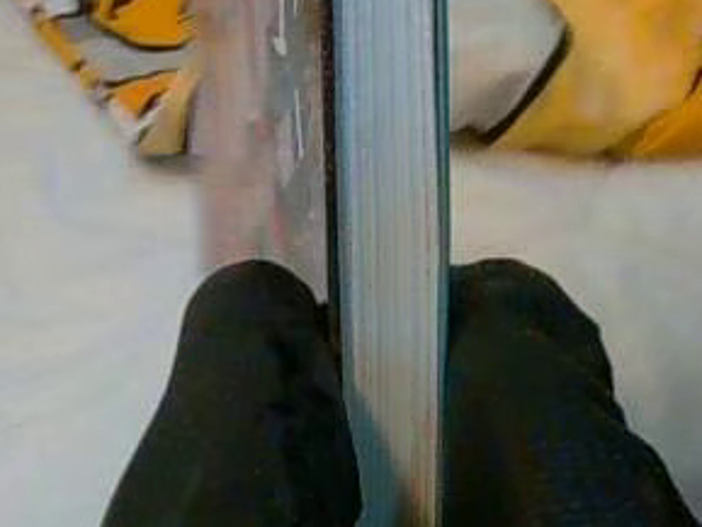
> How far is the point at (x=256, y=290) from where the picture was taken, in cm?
Looks like 8.6 cm.
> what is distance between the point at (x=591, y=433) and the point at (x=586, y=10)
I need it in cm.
Close to 37.0 cm.
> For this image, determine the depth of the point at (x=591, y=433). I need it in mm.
It's 68 mm away.
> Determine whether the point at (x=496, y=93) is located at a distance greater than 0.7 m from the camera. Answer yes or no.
no
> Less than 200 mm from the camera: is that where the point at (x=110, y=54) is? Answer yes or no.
no
